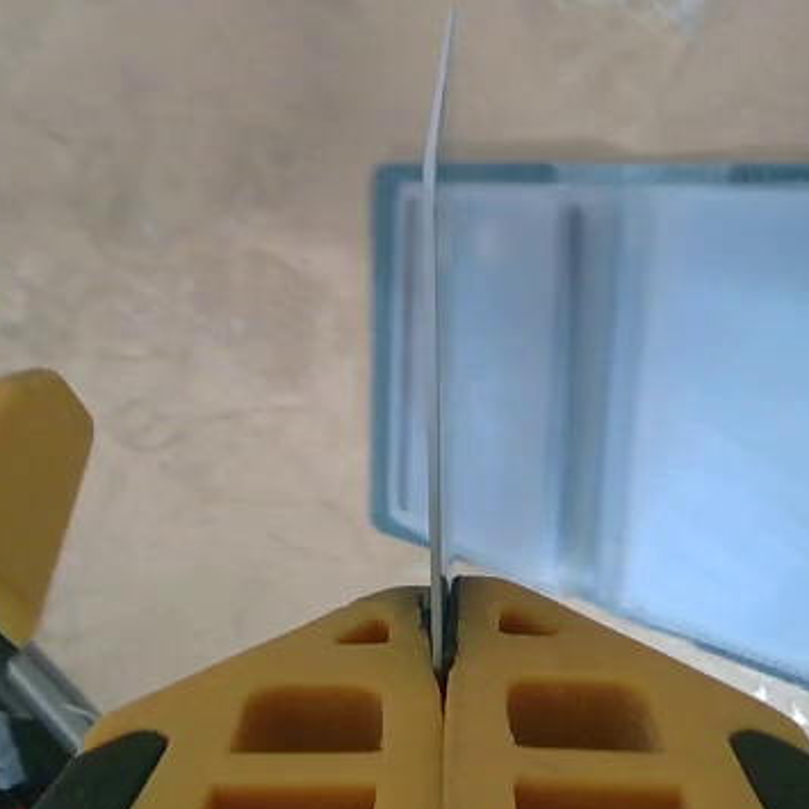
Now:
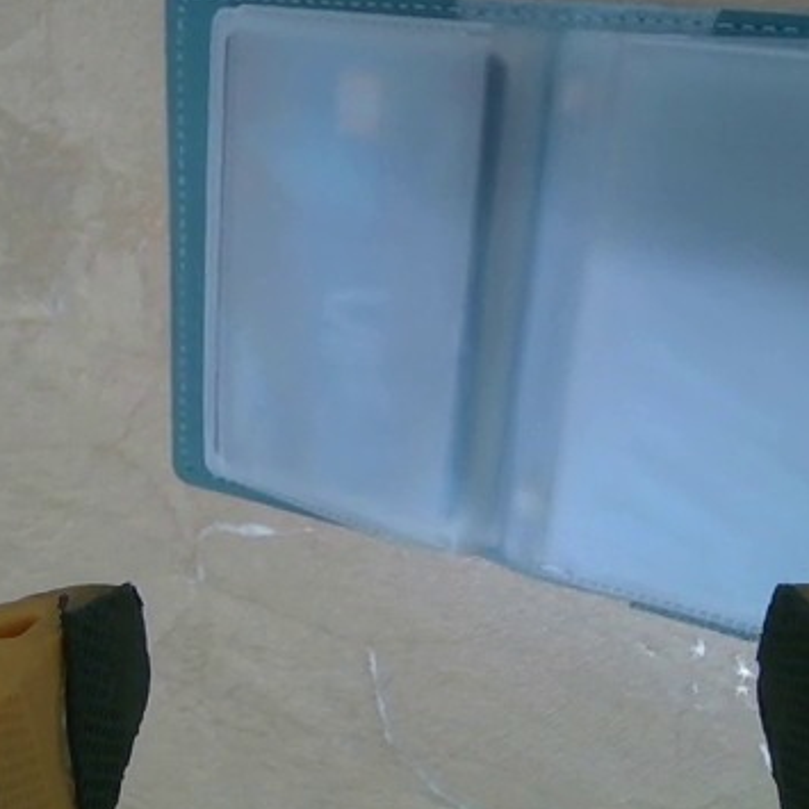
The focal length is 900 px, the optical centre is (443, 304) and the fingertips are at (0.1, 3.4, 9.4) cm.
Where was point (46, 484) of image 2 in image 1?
[291, 532]
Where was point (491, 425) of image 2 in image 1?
[583, 488]
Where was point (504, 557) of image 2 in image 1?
[596, 596]
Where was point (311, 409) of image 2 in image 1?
[459, 472]
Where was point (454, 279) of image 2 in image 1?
[554, 373]
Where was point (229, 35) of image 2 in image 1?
[407, 199]
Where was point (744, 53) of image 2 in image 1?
[744, 196]
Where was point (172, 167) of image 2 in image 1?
[375, 294]
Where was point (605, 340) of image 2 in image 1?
[660, 421]
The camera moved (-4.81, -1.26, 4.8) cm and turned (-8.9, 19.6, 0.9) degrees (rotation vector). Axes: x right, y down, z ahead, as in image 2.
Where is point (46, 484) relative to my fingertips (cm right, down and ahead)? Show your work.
Same point in image 1: (291, 532)
Lens distortion: small
Without the rotation = (291, 532) rotated by (8.9, -19.6, -0.9) degrees = (-47, 411)
Parallax in x = -47 - 46 = -93 px
Pixels from centre = -47 - 443 = -490 px
Depth = (focal length * move right - pixels from centre * move ahead) / parallax = (900 * (-4.81) - (-490) * 4.8) / (-93) = (-4329 - (-2352)) / (-93) = -1977 / (-93) = 21.3 cm
Right of the camera = (x - centre x) * depth / focal length = (46 - 443) * 21.3 / 900 = -9.4 cm
Down from the camera = (y - centre y) * depth / focal length = (484 - 304) * 21.3 / 900 = 4.3 cm
Offset = (right, down, depth) - fingertips = (-9.4, 4.3, 21.3) - (0.1, 3.4, 9.4) = (-9.5, 0.9, 11.9) cm
Is that point where the fingertips would close? no
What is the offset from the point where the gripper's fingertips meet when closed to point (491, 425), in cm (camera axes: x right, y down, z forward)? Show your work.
Same point in image 1: (583, 488)
Lens distortion: small
Without the rotation = (583, 488) rotated by (8.9, -19.6, -0.9) degrees = (273, 345)
Parallax in x = 273 - 491 = -218 px
Pixels from centre = 273 - 443 = -170 px
Depth = (focal length * move right - pixels from centre * move ahead) / parallax = (900 * (-4.81) - (-170) * 4.8) / (-218) = (-4329 - (-816)) / (-218) = -3513 / (-218) = 16.1 cm
Right of the camera = (x - centre x) * depth / focal length = (491 - 443) * 16.1 / 900 = 0.9 cm
Down from the camera = (y - centre y) * depth / focal length = (425 - 304) * 16.1 / 900 = 2.2 cm
Offset = (right, down, depth) - fingertips = (0.9, 2.2, 16.1) - (0.1, 3.4, 9.4) = (0.8, -1.2, 6.7) cm
Is that point where the fingertips would close? no
